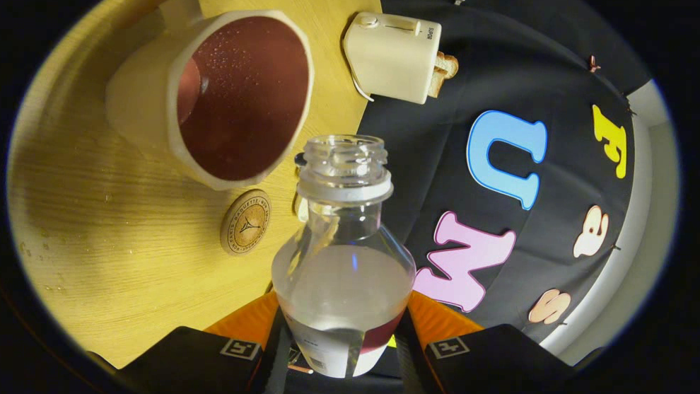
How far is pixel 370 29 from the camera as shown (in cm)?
27.9

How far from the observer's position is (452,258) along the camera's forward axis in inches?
26.32

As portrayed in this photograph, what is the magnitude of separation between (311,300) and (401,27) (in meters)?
0.414

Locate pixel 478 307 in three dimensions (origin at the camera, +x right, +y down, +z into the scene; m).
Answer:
(0.469, 0.466, 0.661)

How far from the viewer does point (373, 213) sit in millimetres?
86

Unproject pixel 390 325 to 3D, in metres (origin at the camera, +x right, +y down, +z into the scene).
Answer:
(0.019, 0.068, 0.091)

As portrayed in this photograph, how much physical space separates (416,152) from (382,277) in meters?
0.636

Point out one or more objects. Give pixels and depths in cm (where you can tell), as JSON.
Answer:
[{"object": "clear plastic bottle", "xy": [344, 267]}, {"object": "cream mug", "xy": [221, 96]}, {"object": "small round wooden coaster", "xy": [246, 223], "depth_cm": 26.1}, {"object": "cream toy toaster", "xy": [391, 57], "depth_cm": 30.3}, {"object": "wooden table", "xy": [101, 224]}]

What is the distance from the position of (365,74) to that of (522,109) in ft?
1.965

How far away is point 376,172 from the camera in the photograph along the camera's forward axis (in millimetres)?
82

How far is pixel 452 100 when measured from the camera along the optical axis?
0.625 m

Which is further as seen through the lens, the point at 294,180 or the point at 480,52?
the point at 480,52

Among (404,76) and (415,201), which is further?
(415,201)

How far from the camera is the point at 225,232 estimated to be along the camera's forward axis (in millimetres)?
230

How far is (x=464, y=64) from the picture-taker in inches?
23.54

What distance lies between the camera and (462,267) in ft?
2.181

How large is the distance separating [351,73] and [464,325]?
0.493 m
